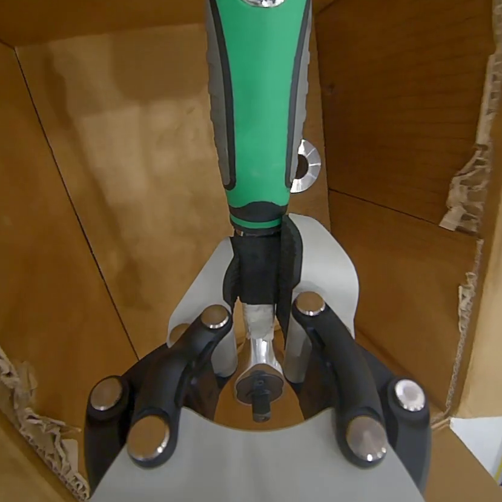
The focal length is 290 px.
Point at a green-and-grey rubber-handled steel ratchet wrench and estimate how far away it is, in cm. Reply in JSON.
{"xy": [257, 24], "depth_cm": 7.1}
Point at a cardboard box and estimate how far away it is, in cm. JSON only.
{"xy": [488, 52], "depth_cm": 12.6}
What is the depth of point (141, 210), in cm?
23.8
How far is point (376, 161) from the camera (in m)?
0.213
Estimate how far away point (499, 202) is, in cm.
14.6
